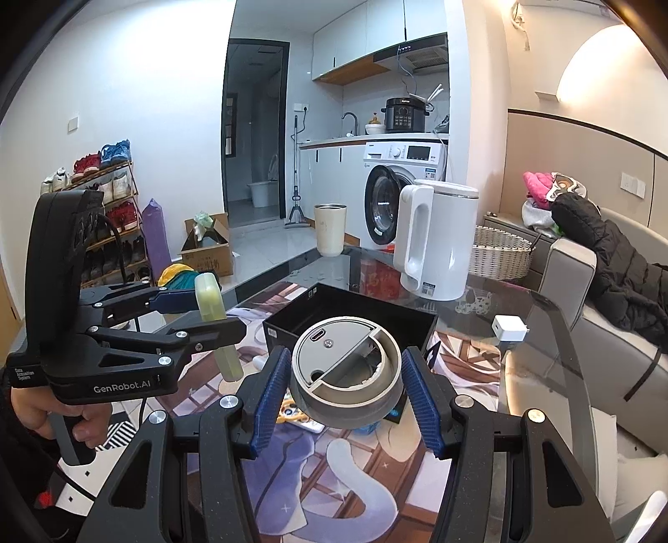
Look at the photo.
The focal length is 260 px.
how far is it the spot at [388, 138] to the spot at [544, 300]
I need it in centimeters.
about 132.6cm
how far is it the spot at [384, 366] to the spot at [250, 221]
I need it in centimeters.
about 288.3cm
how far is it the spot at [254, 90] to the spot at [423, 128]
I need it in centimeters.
about 384.9cm
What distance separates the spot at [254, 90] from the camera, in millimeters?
about 3340mm
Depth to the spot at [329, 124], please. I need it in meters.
about 2.395m
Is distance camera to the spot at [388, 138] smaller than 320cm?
yes
